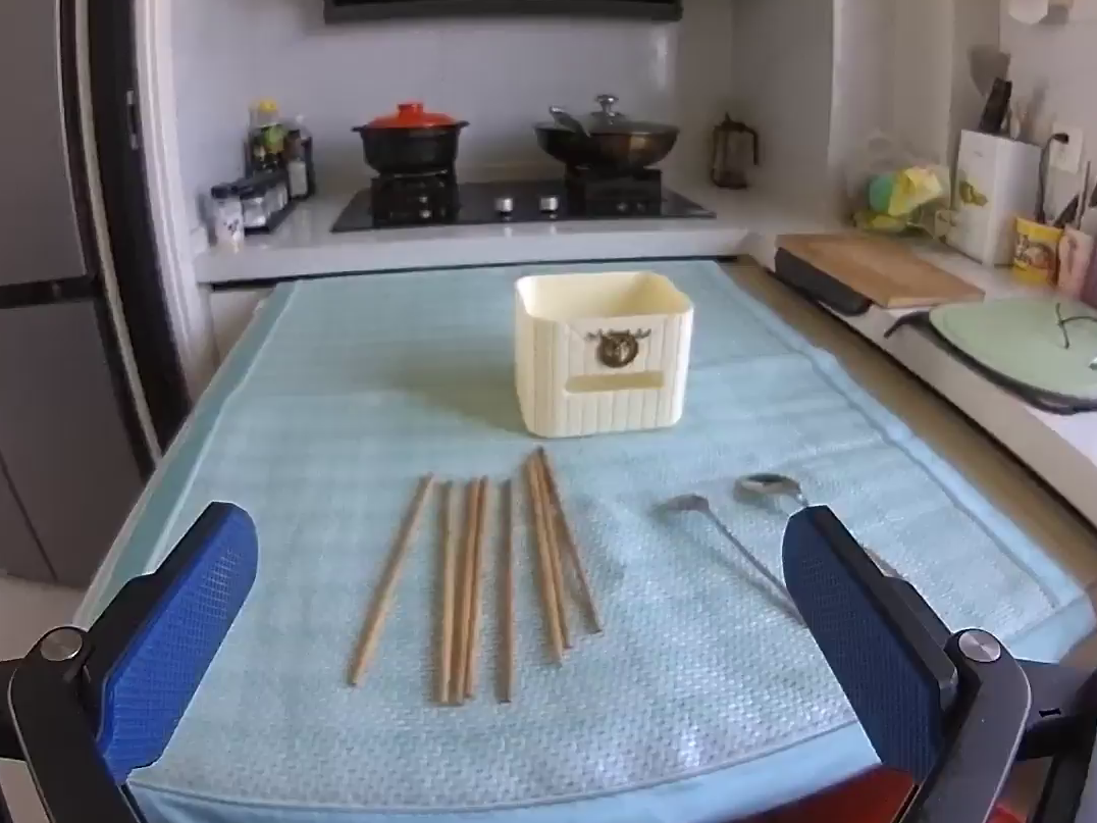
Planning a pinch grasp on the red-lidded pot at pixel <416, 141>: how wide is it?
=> 200 millimeters
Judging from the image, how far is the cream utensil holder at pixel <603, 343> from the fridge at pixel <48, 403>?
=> 1134 millimeters
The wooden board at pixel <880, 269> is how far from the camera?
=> 834 millimeters
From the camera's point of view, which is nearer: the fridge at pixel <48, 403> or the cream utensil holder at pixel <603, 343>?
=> the cream utensil holder
